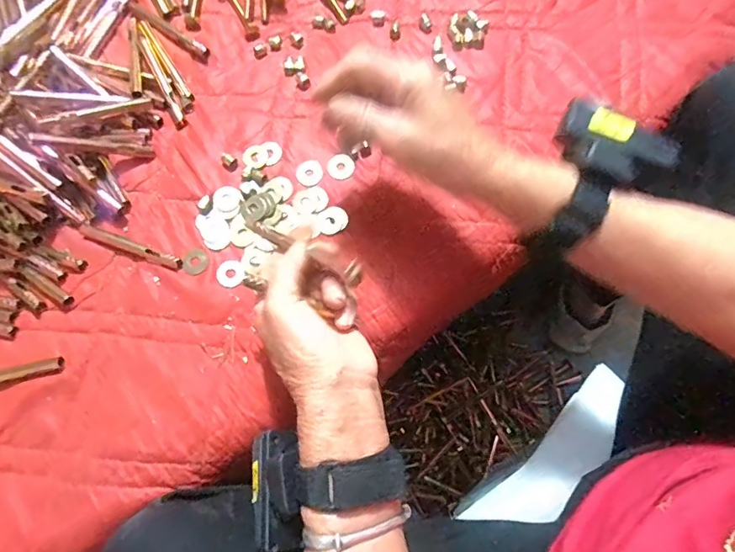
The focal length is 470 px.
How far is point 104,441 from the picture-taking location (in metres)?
0.347

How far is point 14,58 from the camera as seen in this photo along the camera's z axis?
403 millimetres

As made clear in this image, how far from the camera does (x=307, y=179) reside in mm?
404

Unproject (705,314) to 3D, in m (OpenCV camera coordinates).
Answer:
(0.215, 0.024, 0.300)

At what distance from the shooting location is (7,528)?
33.0 centimetres

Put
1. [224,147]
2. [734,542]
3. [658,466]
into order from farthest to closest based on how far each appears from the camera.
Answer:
1. [224,147]
2. [658,466]
3. [734,542]

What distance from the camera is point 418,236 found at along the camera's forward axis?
39.4 cm

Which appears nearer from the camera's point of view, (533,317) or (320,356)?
(320,356)

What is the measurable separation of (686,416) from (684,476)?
0.154 meters

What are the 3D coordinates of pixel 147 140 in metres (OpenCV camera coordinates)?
(-0.192, -0.119, 0.412)

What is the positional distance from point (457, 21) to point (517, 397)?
541 millimetres

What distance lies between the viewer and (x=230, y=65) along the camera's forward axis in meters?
0.437

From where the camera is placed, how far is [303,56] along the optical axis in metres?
0.434

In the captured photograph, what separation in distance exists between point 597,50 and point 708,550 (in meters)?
0.397

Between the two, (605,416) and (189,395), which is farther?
(605,416)

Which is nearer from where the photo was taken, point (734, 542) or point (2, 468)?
point (734, 542)

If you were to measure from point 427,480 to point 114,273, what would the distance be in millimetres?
516

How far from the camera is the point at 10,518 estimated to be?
0.333 m

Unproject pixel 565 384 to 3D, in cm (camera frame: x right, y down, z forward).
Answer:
(32.0, 17.6, 76.0)

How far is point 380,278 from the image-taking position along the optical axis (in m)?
0.385

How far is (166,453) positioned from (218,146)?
25.1 cm

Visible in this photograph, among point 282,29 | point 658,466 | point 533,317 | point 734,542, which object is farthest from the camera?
point 533,317

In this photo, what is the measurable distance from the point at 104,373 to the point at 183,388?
0.064 metres
